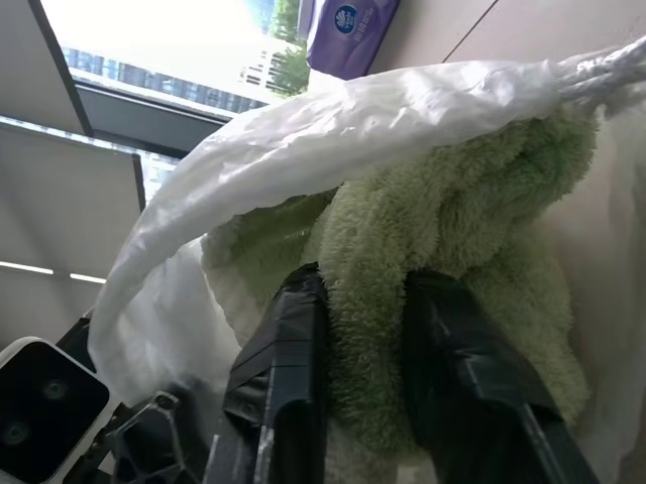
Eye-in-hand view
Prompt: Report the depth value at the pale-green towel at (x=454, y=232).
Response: ~87 mm.

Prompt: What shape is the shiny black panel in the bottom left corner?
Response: Rectangle with rounded corners

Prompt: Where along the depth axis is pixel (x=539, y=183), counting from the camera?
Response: ~85 mm.

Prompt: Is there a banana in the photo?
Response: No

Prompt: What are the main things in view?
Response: Fuzzy cloth, white plastic bag, black gripper fingers, purple package, window

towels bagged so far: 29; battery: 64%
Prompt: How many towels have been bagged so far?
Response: 29 towels

